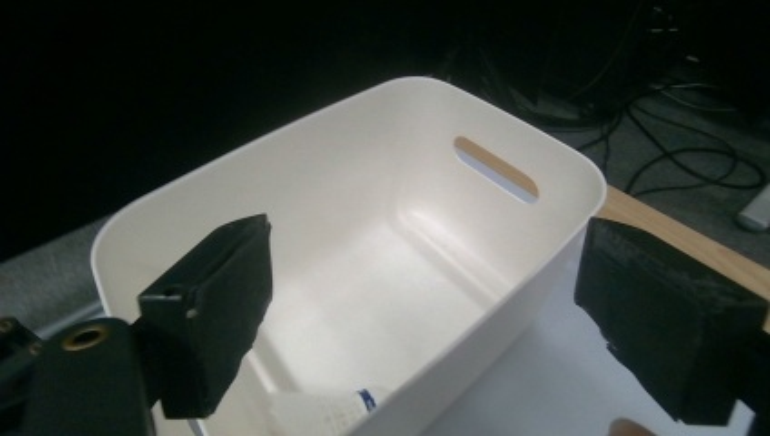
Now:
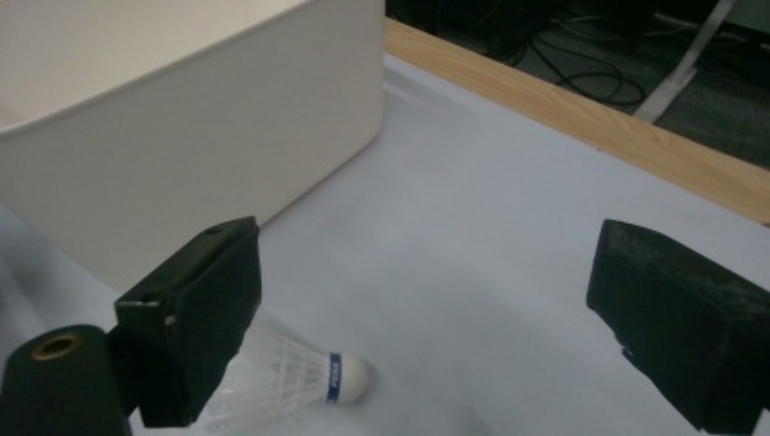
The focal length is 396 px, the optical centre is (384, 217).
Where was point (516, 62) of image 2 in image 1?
[611, 131]
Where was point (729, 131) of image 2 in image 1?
out of view
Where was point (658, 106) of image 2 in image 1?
out of view
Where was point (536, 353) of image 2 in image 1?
out of view
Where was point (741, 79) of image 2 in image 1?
out of view
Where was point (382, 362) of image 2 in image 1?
out of view
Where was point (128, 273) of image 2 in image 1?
out of view
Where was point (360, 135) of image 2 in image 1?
[522, 324]
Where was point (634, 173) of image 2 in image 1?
out of view
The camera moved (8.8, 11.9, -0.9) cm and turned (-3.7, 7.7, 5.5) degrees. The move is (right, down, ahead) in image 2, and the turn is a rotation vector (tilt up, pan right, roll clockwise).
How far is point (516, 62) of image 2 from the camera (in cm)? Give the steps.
Match in image 1: (611, 131)
Lens distortion: small
Without the rotation = (611, 131) rotated by (3.7, -7.7, -5.5) degrees = (538, 92)
Disparity in y = 92 - 62 = 30 px
Pixels from centre = 92 - 217 = -125 px
Depth = (focal length · move down - pixels from centre · move ahead) / disparity = (396 · 11.9 - (-125) · (-0.9)) / 30 = (4712.4 - 112.5) / 30 = 4599.9 / 30 = 153.3 cm
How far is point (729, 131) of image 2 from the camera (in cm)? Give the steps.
Match in image 1: out of view, so can't triangulate
Estimated depth ≈ 127.9 cm
